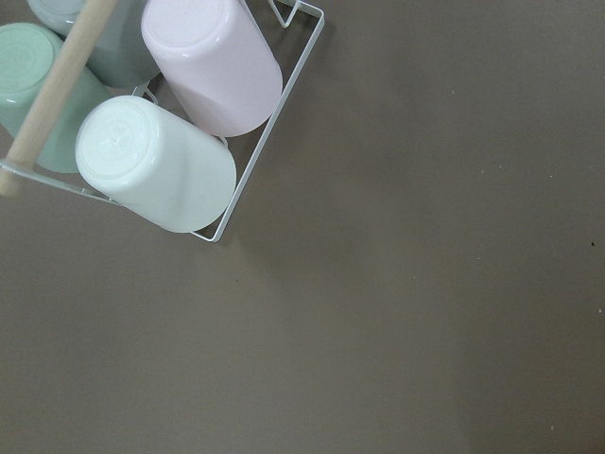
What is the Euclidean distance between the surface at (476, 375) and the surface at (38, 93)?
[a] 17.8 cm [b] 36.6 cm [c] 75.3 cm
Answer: b
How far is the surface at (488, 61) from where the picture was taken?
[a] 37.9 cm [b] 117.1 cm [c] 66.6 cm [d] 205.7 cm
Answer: a
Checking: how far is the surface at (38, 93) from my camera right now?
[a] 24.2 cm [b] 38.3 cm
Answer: a
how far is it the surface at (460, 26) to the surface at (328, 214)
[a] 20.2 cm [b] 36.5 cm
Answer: a
